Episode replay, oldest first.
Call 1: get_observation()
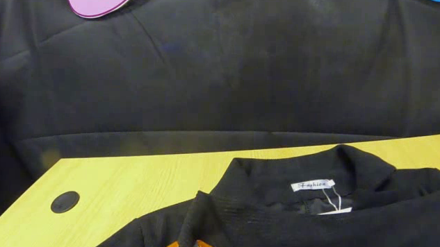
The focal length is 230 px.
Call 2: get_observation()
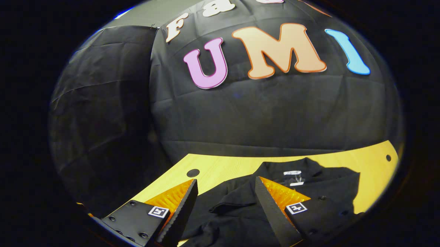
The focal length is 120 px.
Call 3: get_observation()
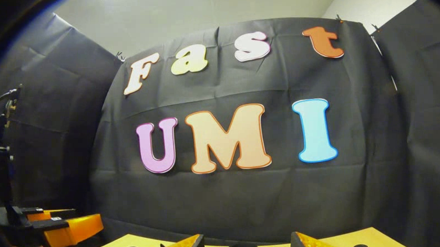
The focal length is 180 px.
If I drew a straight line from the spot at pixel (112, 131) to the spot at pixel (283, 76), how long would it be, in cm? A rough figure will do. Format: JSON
{"value_cm": 103}
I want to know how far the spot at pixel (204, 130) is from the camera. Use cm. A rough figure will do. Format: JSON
{"value_cm": 81}
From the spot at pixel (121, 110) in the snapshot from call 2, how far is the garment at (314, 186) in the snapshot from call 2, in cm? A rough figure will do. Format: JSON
{"value_cm": 106}
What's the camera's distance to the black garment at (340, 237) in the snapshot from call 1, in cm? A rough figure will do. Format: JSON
{"value_cm": 16}
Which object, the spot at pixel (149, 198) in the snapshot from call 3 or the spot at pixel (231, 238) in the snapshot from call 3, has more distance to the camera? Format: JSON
{"value": "spot at pixel (149, 198) in the snapshot from call 3"}
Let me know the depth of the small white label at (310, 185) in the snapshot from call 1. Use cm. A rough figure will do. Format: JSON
{"value_cm": 24}
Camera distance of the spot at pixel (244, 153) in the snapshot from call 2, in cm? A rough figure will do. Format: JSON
{"value_cm": 62}
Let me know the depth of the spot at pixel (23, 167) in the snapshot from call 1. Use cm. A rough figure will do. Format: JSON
{"value_cm": 62}
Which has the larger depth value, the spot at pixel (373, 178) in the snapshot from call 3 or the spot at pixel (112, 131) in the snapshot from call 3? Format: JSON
{"value": "spot at pixel (112, 131) in the snapshot from call 3"}
